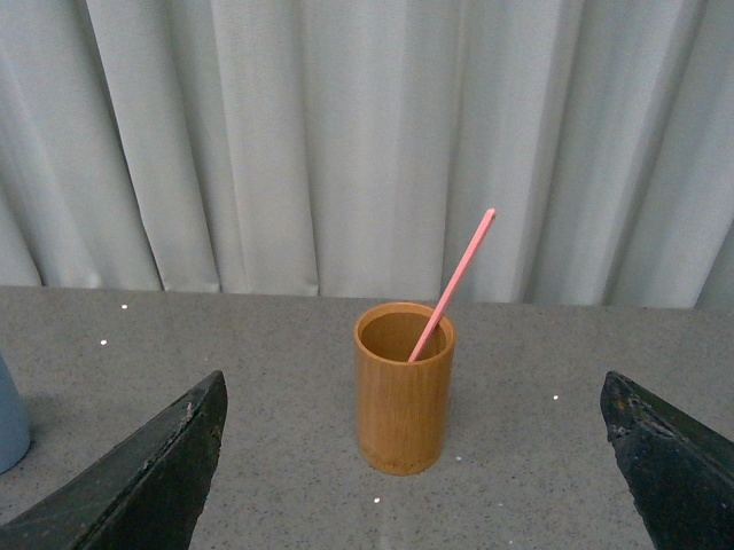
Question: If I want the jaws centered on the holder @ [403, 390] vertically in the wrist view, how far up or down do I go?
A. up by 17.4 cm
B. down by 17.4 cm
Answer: B

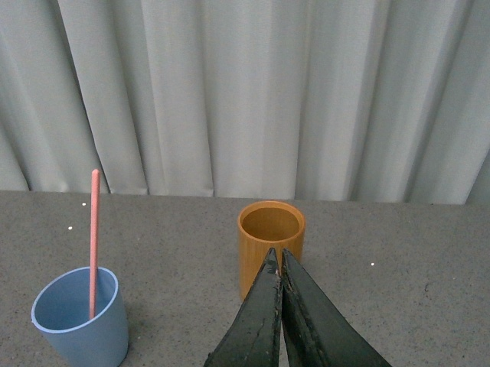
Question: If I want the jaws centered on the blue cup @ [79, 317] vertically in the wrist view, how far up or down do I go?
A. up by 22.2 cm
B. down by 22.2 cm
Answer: B

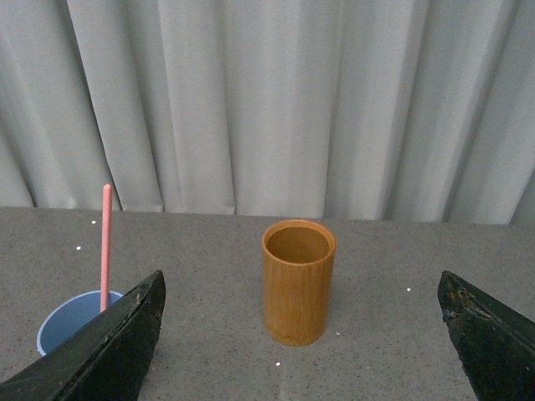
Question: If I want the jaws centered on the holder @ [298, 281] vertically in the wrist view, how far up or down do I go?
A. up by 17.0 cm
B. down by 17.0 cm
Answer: B

